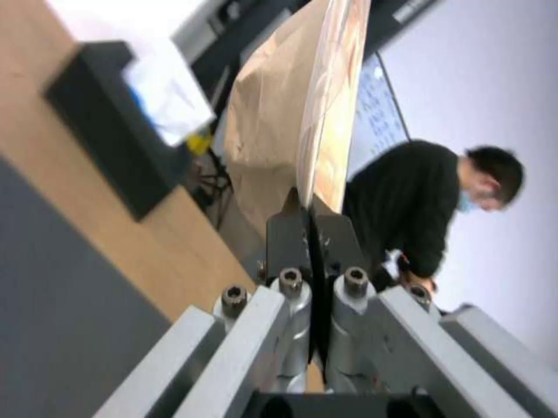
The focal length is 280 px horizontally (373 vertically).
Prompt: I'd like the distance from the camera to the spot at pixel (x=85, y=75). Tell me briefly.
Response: Roughly 393 mm.

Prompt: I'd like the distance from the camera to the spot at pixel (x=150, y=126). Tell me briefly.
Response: Roughly 463 mm.

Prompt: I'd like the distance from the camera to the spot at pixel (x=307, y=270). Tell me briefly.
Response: Roughly 105 mm.

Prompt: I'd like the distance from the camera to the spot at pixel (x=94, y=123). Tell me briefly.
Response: Roughly 415 mm.

